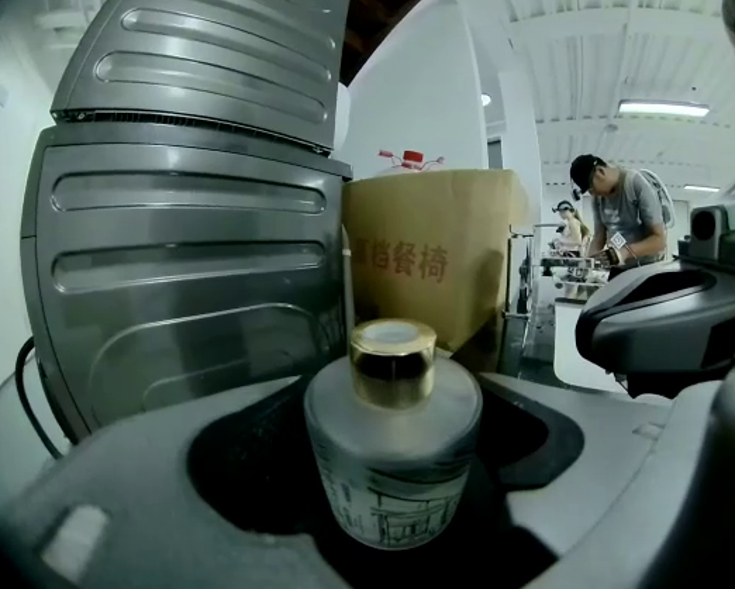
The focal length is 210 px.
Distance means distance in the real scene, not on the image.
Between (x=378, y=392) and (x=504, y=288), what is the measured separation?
443 millimetres

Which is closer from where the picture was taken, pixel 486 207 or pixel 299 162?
pixel 299 162

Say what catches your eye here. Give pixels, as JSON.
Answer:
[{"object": "bottle", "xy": [392, 468]}]

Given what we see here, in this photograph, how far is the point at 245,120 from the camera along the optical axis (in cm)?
23.1

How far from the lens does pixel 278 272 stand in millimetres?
325

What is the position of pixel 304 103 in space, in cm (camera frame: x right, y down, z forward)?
(-11.7, -32.5, 28.1)

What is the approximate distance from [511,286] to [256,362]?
467mm

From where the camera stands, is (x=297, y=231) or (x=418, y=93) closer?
(x=297, y=231)

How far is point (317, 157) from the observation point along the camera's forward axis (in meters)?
0.325

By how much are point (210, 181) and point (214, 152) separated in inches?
1.56

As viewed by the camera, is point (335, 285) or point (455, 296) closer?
point (335, 285)

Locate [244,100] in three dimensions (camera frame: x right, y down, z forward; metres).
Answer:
(-0.190, -0.276, 0.218)

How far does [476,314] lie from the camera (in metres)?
0.448

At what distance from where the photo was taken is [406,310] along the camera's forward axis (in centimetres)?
57.4

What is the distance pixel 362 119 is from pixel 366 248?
1.242 meters

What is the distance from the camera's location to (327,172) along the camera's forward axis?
1.145 feet

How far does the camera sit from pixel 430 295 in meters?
0.513

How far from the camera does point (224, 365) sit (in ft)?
0.929
